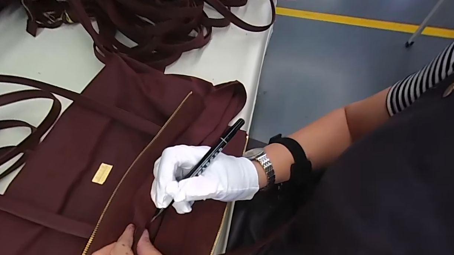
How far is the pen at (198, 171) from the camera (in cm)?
24.9
